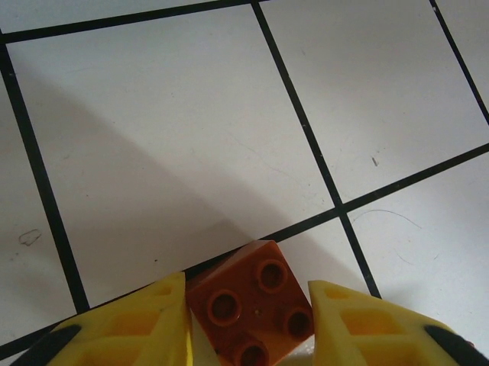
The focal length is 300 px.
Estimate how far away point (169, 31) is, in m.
0.121
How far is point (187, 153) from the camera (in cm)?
11.3
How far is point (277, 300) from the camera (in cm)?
8.8
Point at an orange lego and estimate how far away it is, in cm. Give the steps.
Position in the image: (248, 303)
Edges: (206, 334), (298, 283)
Size in pixels = sqrt((298 - 206)**2 + (334 - 283)**2) = 105 px
Physical size ~ 3.0 cm
Depth = focal length * physical size / size in pixels = 300 * 3.0 / 105 = 8.6 cm
